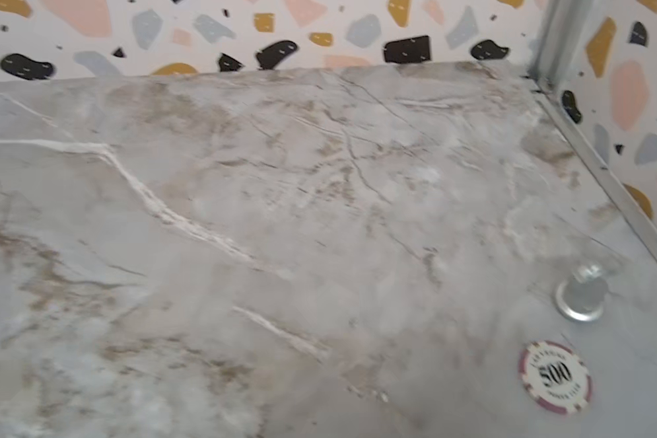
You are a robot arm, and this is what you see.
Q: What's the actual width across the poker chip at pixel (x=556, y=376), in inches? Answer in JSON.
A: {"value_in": 1.6}
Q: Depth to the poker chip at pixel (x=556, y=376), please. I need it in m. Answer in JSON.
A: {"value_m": 0.253}
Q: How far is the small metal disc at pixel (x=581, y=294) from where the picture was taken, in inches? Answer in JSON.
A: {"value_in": 10.4}
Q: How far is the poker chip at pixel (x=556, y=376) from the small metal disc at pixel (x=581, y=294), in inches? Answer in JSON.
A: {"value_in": 1.9}
